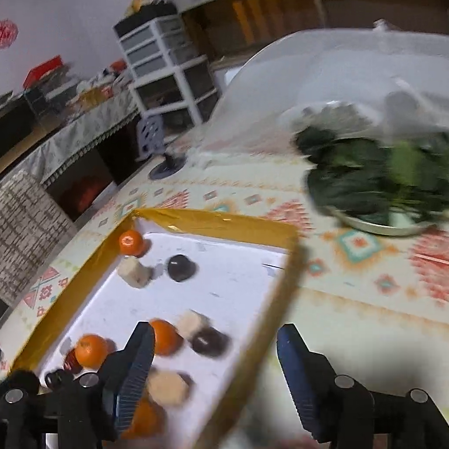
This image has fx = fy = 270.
Input: Can you tell me whether the patterned tablecloth at x=437, y=289 or the dark fruit at x=180, y=267 is closer to the camera? Answer in a sentence.
Output: Between the patterned tablecloth at x=437, y=289 and the dark fruit at x=180, y=267, the one more in the foreground is the patterned tablecloth.
Input: Can you estimate how wide the dark fruit at x=180, y=267 actually is? Answer in a sentence.
Output: From the image, the width of the dark fruit at x=180, y=267 is estimated at 1.2 inches.
